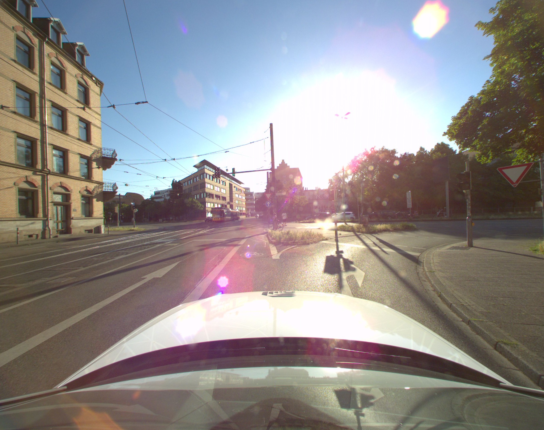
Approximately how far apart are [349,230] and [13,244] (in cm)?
2145

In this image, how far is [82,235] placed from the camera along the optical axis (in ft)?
56.0

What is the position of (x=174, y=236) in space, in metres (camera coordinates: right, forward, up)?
(-7.50, 15.00, -1.63)

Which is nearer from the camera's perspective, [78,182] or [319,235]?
[319,235]

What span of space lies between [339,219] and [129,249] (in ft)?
81.4

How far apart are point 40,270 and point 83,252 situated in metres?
3.37

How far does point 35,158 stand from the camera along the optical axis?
578 inches

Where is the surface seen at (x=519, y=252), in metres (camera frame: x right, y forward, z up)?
(7.49, 6.25, -1.17)

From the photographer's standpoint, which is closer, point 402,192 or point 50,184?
point 50,184

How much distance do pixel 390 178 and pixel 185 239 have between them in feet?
175

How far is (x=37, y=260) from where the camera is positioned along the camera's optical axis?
276 inches

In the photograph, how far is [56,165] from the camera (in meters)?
16.5

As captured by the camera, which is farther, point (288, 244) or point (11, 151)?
point (11, 151)

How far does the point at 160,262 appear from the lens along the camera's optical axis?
249 inches

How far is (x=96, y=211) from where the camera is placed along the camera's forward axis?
19.9 m

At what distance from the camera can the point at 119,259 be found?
676 cm

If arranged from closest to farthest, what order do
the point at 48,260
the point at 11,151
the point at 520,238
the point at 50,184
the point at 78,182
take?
the point at 48,260
the point at 520,238
the point at 11,151
the point at 50,184
the point at 78,182

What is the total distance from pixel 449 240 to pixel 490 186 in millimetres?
36097

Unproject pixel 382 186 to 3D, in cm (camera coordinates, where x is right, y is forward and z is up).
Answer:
(2875, 5479, 723)

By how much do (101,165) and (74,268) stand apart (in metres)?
20.3

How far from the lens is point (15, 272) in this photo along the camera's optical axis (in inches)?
214

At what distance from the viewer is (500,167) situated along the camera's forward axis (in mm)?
7173

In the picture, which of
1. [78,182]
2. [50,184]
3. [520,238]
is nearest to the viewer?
[520,238]
